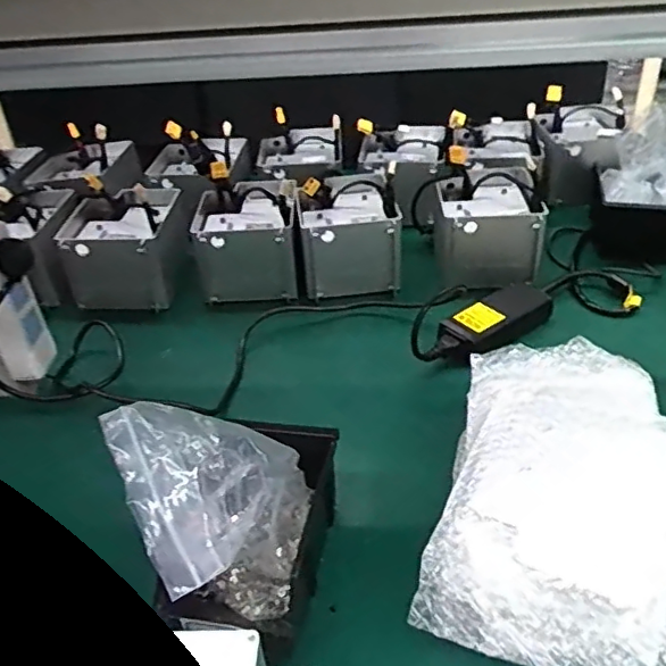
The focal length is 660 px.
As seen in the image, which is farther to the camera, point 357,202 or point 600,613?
point 357,202

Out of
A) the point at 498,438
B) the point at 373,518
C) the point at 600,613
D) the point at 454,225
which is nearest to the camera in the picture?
the point at 600,613

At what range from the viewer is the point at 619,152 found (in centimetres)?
94.7

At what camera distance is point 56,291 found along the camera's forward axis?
842mm

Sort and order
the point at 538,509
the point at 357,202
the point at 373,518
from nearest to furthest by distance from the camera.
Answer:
the point at 538,509
the point at 373,518
the point at 357,202

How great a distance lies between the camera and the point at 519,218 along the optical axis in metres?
0.796

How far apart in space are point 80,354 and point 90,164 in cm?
34.9

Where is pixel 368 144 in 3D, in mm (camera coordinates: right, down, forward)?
(56, -293, 1025)

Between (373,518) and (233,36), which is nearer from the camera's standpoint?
(233,36)

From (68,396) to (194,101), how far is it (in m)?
0.477

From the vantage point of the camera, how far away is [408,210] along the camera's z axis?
3.068 ft

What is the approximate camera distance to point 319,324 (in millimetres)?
803

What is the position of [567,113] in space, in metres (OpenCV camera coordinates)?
(0.379, -0.355, 1.061)

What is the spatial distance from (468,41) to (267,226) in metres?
0.432

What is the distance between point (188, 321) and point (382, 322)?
254mm

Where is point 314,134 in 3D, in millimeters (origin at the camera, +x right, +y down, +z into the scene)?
(-30, -319, 1058)

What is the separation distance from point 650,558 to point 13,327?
0.592 metres

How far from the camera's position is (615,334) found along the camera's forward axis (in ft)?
2.534

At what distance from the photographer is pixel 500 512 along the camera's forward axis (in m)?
0.469

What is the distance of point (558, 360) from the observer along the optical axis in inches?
22.93

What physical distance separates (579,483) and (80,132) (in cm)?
90.0

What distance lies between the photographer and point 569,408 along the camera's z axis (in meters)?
0.535

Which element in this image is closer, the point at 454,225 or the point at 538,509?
the point at 538,509
